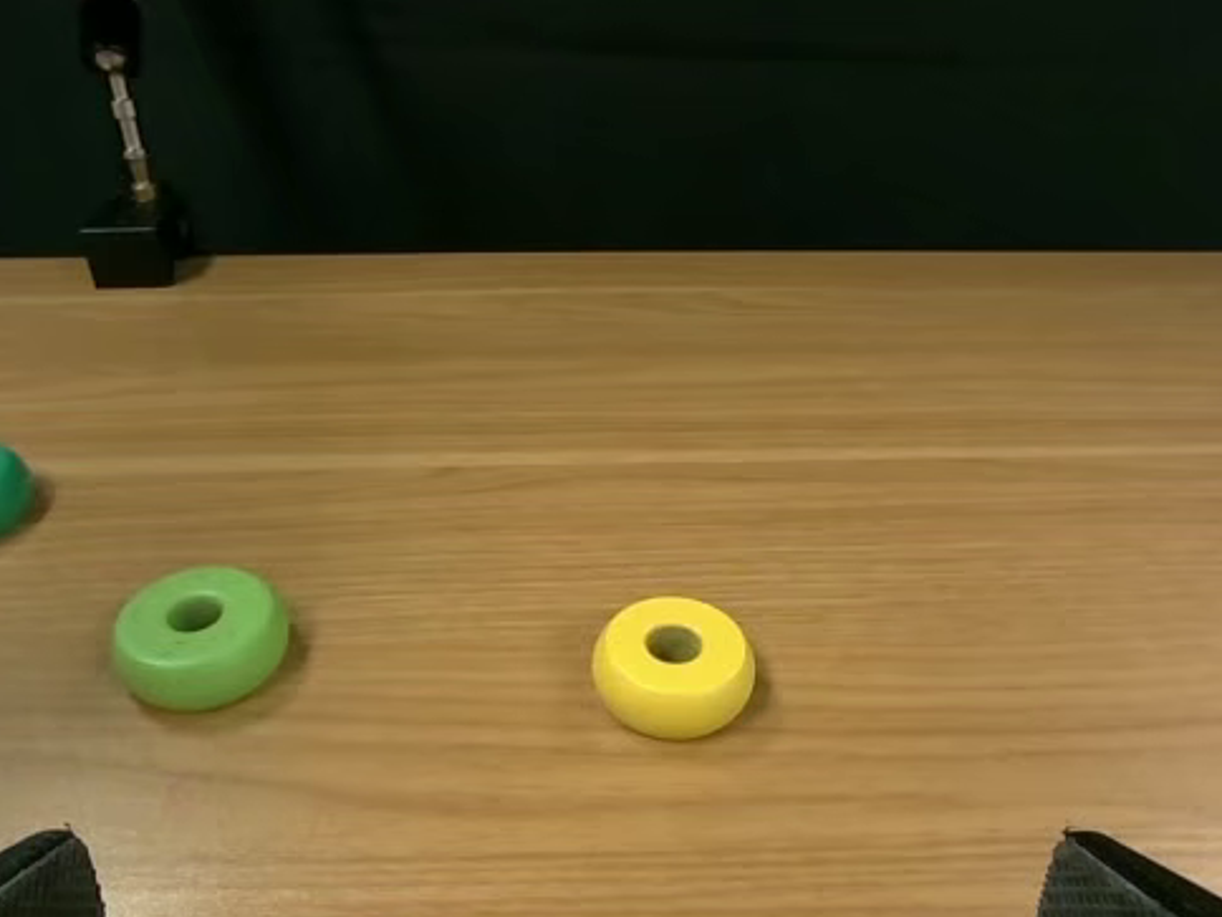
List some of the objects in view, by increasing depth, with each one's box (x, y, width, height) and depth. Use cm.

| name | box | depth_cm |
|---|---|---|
| yellow ring | [593, 596, 162, 144] | 28.9 |
| light green ring | [114, 566, 176, 146] | 29.8 |

